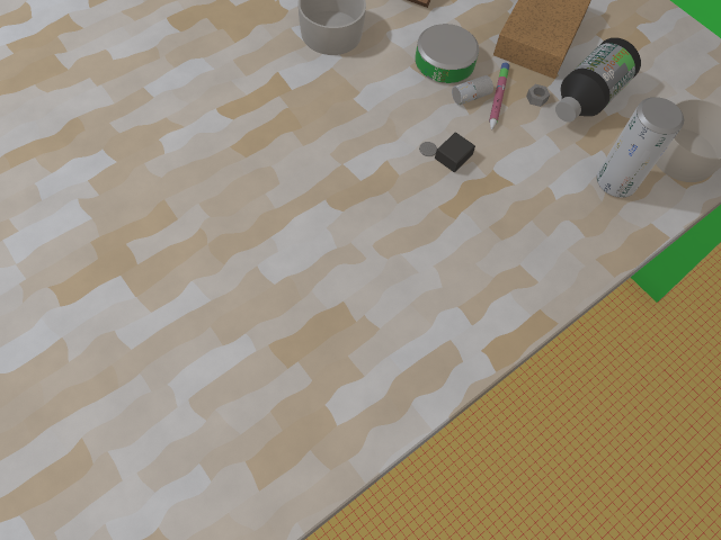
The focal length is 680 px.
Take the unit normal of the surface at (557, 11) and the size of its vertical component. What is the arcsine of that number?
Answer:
around 90°
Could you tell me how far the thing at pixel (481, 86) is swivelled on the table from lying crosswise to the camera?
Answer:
around 26°
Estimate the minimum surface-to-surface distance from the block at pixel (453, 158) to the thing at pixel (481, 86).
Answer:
around 0.058 meters
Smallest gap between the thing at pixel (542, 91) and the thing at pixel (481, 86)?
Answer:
around 0.050 meters
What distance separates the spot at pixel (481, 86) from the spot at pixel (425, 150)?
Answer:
around 0.123 meters
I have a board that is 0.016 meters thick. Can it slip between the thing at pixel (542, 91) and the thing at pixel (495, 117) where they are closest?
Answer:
yes
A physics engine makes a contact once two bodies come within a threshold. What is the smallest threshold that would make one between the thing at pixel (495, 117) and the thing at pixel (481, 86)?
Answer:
around 0.005 meters
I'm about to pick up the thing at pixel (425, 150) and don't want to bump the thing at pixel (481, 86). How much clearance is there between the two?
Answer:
around 0.073 meters
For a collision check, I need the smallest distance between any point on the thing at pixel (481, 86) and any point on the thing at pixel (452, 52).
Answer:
around 0.014 meters
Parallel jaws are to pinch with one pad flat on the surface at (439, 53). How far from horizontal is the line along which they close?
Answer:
around 90°
